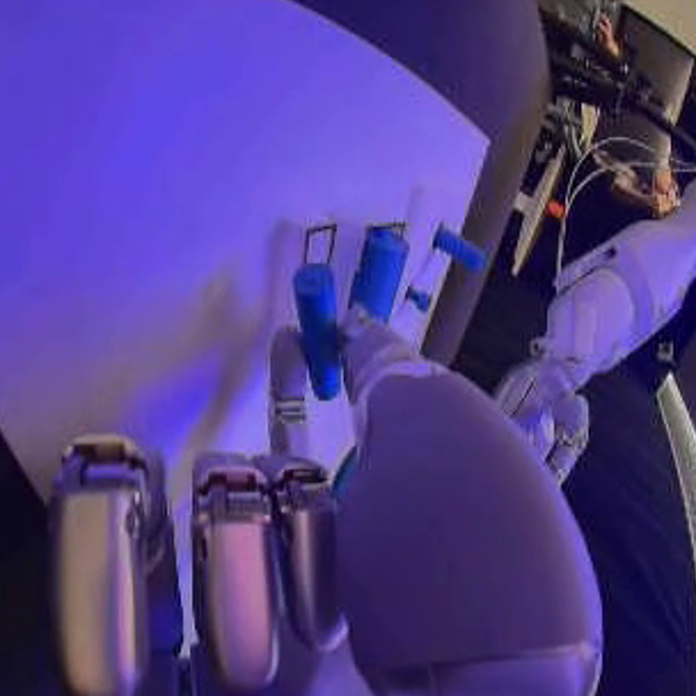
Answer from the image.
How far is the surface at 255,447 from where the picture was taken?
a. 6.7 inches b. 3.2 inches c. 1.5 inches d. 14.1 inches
a
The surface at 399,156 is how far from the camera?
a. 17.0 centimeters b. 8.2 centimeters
a
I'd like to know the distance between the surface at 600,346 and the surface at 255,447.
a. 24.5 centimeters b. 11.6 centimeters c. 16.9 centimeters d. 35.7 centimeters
d
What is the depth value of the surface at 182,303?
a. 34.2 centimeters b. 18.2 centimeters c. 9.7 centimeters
c
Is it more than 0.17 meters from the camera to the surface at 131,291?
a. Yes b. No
b
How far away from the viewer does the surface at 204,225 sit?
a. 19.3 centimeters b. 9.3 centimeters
b
